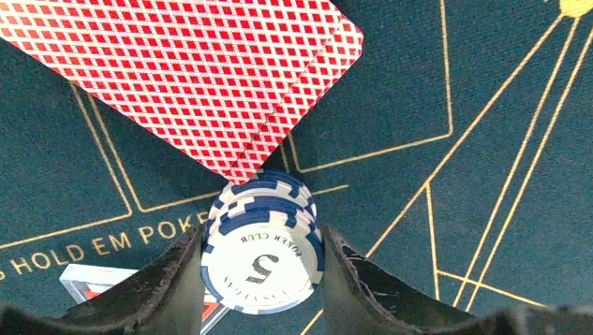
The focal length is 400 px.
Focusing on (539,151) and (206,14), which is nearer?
(206,14)

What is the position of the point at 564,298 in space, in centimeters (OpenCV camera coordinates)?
(12.6, 6.2, 19.3)

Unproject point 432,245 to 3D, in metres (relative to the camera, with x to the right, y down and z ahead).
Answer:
(0.058, 0.034, 0.174)

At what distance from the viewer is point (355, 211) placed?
0.538 ft

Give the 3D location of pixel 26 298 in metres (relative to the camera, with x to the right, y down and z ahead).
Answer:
(-0.116, 0.056, 0.163)

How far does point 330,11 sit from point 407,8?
0.107ft

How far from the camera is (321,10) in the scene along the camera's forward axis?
11.8cm

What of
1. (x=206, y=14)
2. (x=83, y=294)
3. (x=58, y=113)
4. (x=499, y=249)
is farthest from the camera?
(x=499, y=249)

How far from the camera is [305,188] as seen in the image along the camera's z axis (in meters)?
0.150

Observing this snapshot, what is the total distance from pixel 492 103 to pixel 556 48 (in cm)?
2.7

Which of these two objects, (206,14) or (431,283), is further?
(431,283)

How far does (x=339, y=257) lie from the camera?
106 mm

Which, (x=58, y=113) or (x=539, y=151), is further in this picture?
(x=539, y=151)

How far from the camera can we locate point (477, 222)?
17.2 centimetres

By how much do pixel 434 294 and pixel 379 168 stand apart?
7.1 centimetres

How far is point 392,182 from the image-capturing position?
6.31 inches

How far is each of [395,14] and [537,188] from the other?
9.4 cm

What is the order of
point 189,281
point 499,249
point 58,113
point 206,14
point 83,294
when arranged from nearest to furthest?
point 189,281
point 206,14
point 58,113
point 83,294
point 499,249

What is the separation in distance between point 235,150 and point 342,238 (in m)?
0.044

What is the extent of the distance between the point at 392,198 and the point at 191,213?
0.263 ft

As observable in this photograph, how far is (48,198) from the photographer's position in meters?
0.146

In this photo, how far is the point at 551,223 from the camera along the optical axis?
176 mm

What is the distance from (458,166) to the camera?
16.1 centimetres
